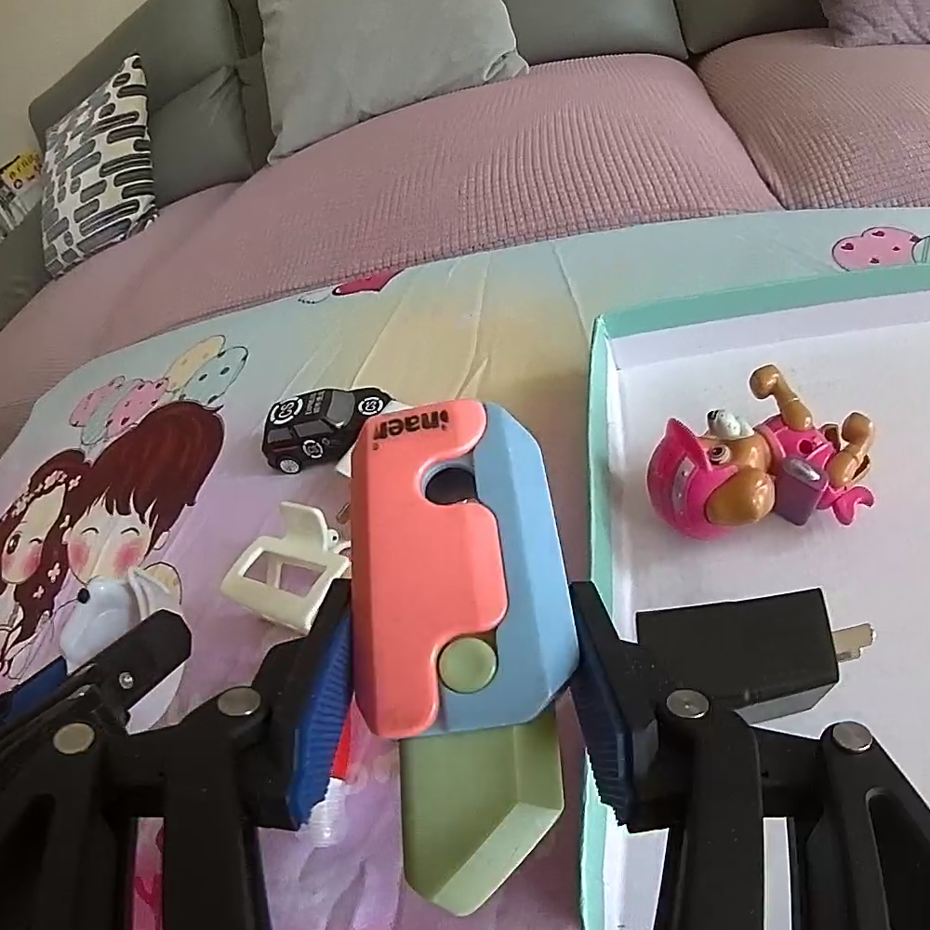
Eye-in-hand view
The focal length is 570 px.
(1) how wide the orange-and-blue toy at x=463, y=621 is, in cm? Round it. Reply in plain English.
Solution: The width of the orange-and-blue toy at x=463, y=621 is 4 centimetres.
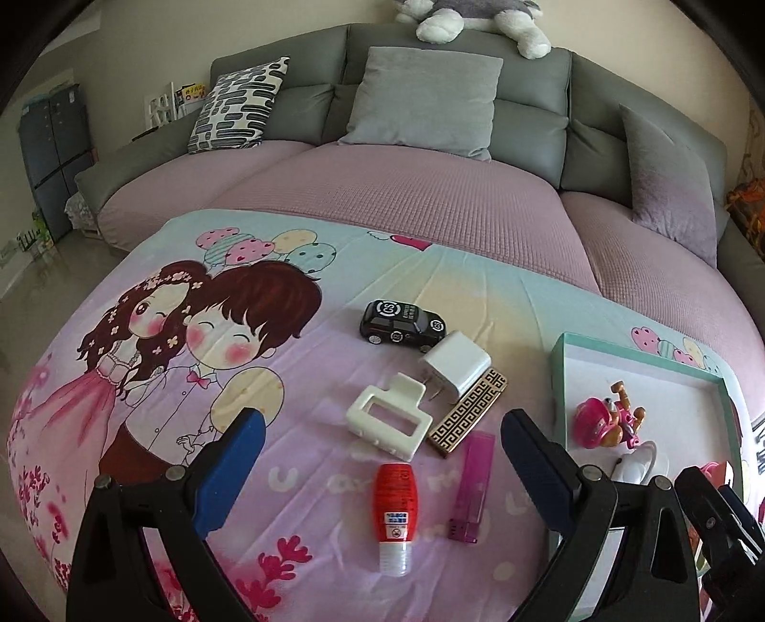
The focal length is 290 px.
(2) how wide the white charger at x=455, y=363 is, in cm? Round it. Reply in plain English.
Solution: The width of the white charger at x=455, y=363 is 4 centimetres.
